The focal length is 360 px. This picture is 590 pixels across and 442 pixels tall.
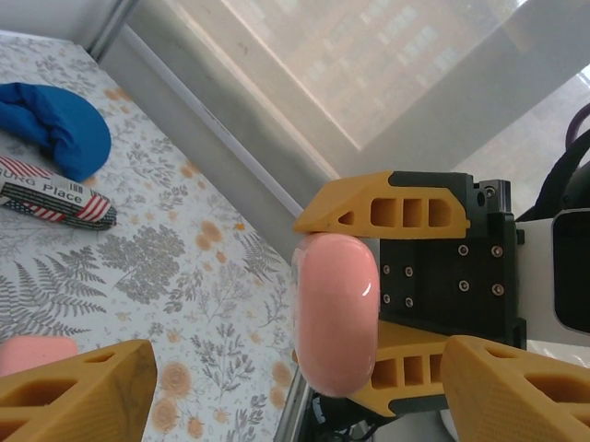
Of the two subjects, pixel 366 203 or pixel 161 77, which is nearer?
pixel 366 203

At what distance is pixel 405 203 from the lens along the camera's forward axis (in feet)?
0.455

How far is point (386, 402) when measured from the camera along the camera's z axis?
13.1cm

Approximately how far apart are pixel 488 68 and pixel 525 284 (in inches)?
25.85

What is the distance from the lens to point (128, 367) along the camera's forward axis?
83 millimetres

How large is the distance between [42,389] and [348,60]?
75.5 centimetres

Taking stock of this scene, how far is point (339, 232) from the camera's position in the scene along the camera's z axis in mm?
128

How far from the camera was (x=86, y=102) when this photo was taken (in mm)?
558

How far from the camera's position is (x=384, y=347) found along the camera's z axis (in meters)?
0.133

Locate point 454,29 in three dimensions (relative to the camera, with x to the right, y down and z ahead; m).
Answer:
(0.299, -0.351, 0.659)

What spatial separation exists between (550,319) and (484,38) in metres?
0.679

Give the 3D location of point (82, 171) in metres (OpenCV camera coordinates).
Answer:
(-0.279, -0.066, 0.483)

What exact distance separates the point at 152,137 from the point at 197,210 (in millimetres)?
177

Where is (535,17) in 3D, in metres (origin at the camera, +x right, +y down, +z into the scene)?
(0.425, -0.356, 0.626)

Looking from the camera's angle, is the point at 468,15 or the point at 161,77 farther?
the point at 161,77

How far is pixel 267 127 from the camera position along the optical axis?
0.800m

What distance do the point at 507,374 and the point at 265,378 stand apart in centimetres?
48.6

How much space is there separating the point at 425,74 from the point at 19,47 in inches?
27.72

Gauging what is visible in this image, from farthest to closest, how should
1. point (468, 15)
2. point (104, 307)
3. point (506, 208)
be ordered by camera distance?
point (468, 15), point (104, 307), point (506, 208)

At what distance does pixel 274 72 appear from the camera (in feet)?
2.490

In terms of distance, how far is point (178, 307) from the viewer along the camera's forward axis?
47.9 cm

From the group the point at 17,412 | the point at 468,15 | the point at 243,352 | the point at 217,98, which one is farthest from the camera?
the point at 217,98
